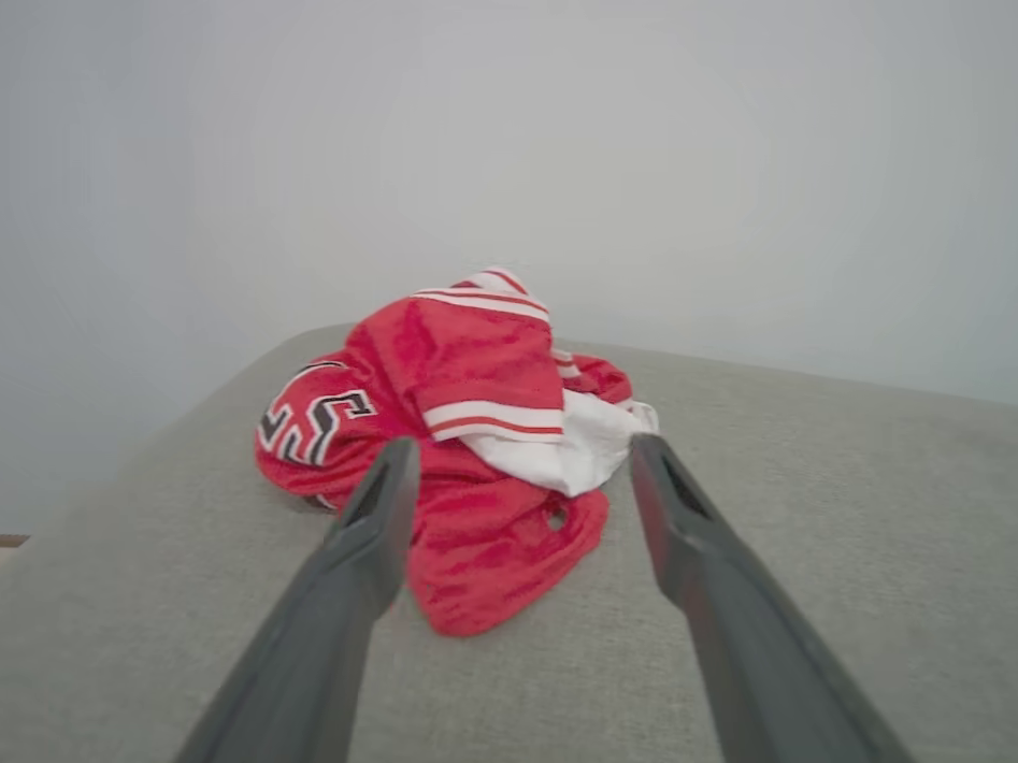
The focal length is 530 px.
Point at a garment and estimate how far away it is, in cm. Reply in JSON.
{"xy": [467, 452], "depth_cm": 25.8}
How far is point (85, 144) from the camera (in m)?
0.62
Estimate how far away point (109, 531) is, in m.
0.28
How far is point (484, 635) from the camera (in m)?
0.23
